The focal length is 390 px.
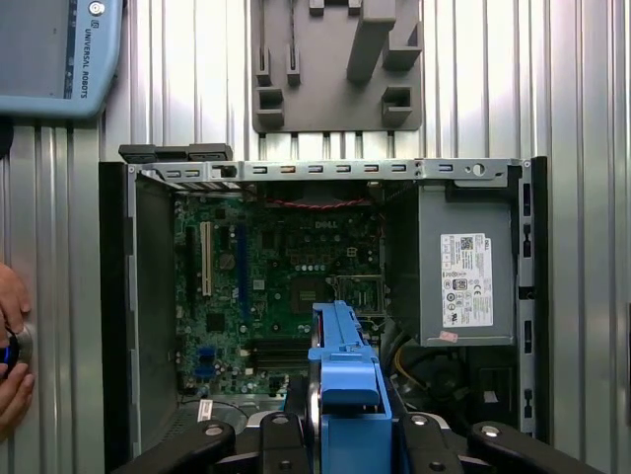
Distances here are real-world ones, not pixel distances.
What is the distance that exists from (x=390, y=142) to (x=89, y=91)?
0.359 metres

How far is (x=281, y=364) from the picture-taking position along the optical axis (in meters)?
0.459

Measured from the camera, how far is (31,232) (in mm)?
478

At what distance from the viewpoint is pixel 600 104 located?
48.8 centimetres

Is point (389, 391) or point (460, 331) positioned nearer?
point (389, 391)

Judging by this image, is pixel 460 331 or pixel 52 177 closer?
pixel 460 331

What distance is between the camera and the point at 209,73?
0.481m

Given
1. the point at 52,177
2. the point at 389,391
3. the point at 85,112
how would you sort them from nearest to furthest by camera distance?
the point at 389,391 < the point at 85,112 < the point at 52,177

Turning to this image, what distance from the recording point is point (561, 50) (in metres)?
0.487

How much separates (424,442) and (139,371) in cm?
28.0

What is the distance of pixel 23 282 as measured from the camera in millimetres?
477

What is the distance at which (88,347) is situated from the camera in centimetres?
48.2

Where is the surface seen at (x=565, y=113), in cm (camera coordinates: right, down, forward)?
(31.6, -16.3, 48.7)

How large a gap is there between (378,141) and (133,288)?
0.325 m

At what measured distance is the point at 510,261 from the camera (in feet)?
1.061

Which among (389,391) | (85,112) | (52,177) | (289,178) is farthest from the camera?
(52,177)

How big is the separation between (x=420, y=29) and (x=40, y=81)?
44.4cm

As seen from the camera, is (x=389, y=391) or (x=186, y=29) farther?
(x=186, y=29)

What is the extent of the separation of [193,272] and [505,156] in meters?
0.408

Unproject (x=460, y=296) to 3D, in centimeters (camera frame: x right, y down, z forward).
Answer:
(12.1, 4.5, 32.4)

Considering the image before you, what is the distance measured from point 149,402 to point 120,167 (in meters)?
0.213

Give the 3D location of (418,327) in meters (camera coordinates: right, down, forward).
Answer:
(0.087, 0.072, 0.330)

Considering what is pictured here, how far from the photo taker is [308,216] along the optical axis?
0.463 metres
